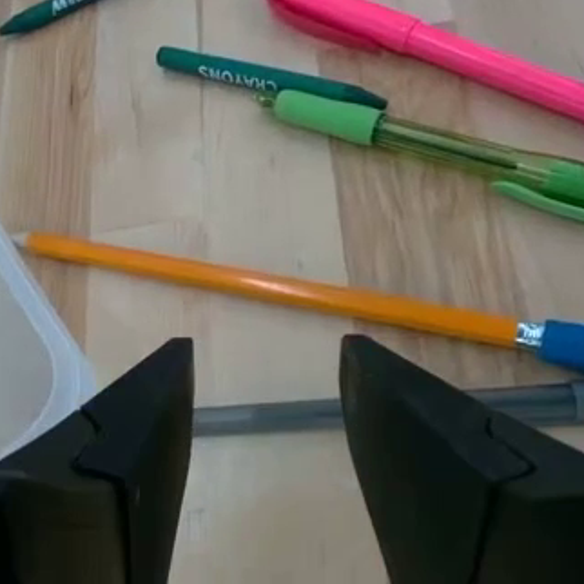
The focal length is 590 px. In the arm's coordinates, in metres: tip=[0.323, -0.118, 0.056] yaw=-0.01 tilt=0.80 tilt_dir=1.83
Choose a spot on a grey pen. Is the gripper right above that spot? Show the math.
Grey pen: pixel (575, 405)
Going straight down, the gripper lands at: (309, 417)
Error right in the picture ≈ 0.066 m
Error up in the picture ≈ -0.001 m
Picture right, in the arm's axes = (cos(yaw), sin(yaw)) = (cos(-0.01), sin(-0.01)) = (1.000, -0.010)
Picture up, in the arm's axes = (-sin(yaw), cos(yaw)) = (0.010, 1.000)
Move = error right × picture right + error up × picture up = 0.066 × (1.000, -0.010) + (-0.001) × (0.010, 1.000) = (0.066, -0.002) m
Goal = tip + move = (0.323, -0.118) + (0.066, -0.002) = (0.389, -0.120) m
Distance to move = √(0.066² + (-0.002)²) = 0.066 m
Lined up (within 0.02 m)? 0.066 ≥ 0.02, so no
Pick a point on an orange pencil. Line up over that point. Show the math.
Orange pencil: pixel (285, 294)
Going straight down, the gripper lands at: (309, 417)
Error right in the picture ≈ -0.004 m
Error up in the picture ≈ 0.035 m
Picture right, in the arm's axes = (cos(yaw), sin(yaw)) = (cos(-0.01), sin(-0.01)) = (1.000, -0.010)
Picture up, in the arm's axes = (-sin(yaw), cos(yaw)) = (0.010, 1.000)
Move = error right × picture right + error up × picture up = -0.004 × (1.000, -0.010) + 0.035 × (0.010, 1.000) = (-0.004, 0.035) m
Goal = tip + move = (0.323, -0.118) + (-0.004, 0.035) = (0.319, -0.083) m
Distance to move = √((-0.004)² + 0.035²) = 0.035 m
Lined up to begin with (within 0.02 m)? 0.035 ≥ 0.02, so no
